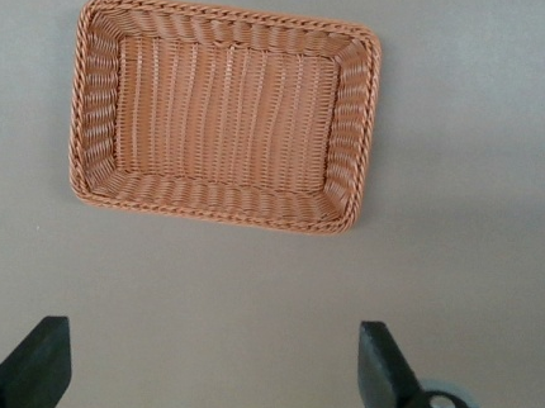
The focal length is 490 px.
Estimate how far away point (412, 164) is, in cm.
62.9
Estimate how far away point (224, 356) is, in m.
0.672
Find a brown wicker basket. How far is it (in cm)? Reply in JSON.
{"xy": [218, 113], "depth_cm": 62.3}
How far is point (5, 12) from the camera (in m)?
0.615
